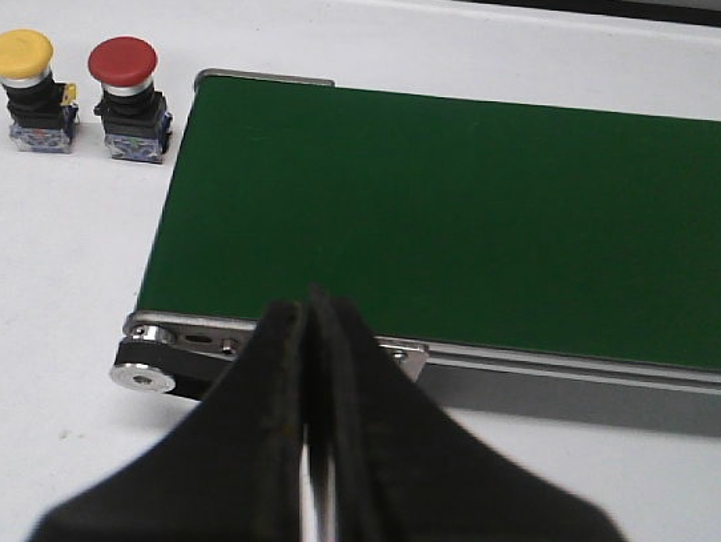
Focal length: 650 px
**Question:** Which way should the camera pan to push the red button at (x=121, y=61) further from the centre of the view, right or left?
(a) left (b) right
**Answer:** (b)

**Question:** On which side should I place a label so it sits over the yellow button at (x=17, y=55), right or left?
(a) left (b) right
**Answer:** (a)

